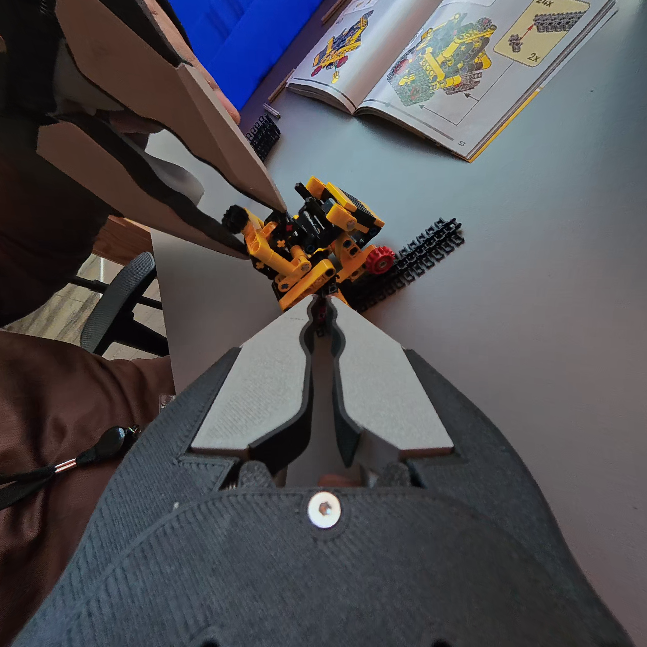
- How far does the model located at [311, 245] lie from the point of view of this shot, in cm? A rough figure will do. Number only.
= 15
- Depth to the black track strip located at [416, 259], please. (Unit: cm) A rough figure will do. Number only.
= 16
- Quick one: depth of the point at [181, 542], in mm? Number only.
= 45
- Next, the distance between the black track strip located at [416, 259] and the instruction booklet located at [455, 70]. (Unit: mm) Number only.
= 125
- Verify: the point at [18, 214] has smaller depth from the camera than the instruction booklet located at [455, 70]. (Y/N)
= N
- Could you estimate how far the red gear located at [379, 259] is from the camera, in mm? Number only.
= 150
